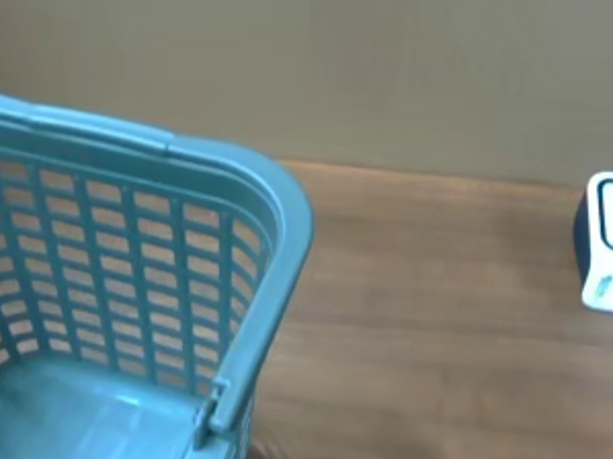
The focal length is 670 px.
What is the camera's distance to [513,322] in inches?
26.00

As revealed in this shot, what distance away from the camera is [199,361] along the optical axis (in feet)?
1.78

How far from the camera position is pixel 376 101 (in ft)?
2.49

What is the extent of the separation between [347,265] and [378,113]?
0.19 metres

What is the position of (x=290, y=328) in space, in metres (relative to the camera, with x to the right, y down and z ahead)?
(-0.016, 0.096, 0.654)

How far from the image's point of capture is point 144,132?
15.13 inches

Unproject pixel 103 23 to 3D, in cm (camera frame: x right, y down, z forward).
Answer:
(-23.0, -23.3, 73.9)

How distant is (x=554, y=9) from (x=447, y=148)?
0.668 feet

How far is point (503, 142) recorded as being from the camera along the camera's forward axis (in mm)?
773

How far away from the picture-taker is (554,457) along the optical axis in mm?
564

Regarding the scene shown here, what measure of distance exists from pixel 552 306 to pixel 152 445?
0.41m

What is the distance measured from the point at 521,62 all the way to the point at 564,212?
0.619 ft

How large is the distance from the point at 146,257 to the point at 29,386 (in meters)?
0.24

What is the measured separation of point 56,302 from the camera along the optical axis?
0.55 metres

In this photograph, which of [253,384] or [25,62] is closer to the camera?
[253,384]

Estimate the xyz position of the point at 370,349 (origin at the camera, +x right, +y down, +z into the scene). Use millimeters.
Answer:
(60, 112, 637)

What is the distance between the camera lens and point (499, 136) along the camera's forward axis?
30.21 inches

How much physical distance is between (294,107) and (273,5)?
0.13 meters

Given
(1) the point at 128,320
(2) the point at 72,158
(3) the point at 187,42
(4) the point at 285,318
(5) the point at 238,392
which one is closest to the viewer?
(5) the point at 238,392

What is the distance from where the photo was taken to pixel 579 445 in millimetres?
571

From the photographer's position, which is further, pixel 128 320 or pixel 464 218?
pixel 464 218

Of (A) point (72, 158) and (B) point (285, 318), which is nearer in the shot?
(A) point (72, 158)

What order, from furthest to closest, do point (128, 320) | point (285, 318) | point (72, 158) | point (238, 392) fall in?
point (285, 318) > point (128, 320) > point (72, 158) > point (238, 392)
